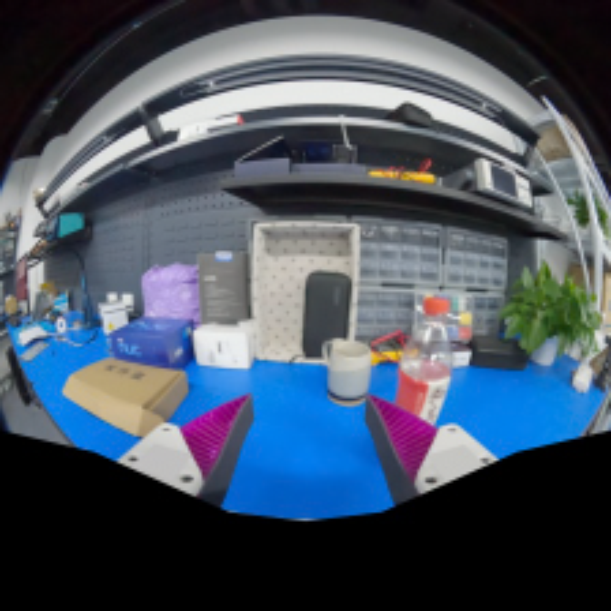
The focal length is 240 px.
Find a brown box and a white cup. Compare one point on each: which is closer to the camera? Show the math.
Brown box: pixel (132, 396), depth ≈ 27.8 cm
White cup: pixel (347, 364), depth ≈ 39.8 cm
Depths: 27.8 < 39.8
Closer: brown box
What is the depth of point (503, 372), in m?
0.470
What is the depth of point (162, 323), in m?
0.551
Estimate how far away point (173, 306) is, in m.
0.618
